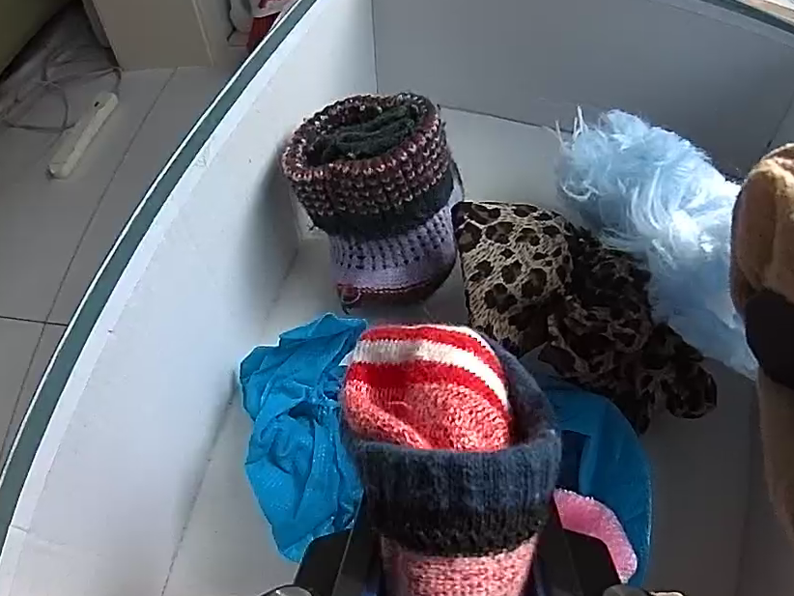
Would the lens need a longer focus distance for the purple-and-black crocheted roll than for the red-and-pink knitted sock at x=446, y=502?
Yes

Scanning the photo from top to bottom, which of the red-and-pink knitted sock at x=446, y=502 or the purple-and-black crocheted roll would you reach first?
The purple-and-black crocheted roll

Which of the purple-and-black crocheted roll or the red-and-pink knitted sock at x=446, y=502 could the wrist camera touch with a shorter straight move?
The red-and-pink knitted sock

